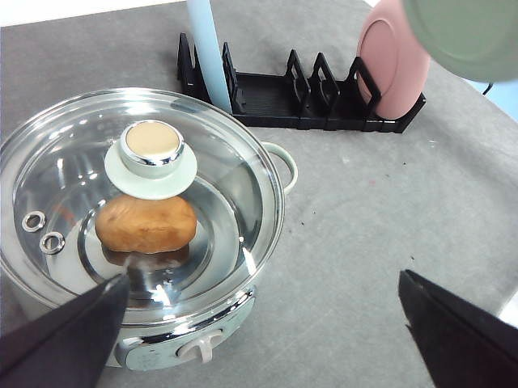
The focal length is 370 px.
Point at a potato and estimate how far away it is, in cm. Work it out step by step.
Position in the image: (132, 224)
Endpoints: (95, 223), (195, 226)
Apparent size = √((195 - 95)² + (226 - 223)²) = 100 px
Real size ≈ 9.2 cm
Distance = focal length × real size / apparent size = 370 × 9.2 / 100 = 34.0 cm
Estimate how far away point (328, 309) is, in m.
0.448
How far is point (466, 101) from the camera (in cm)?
82.6
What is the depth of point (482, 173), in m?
0.685
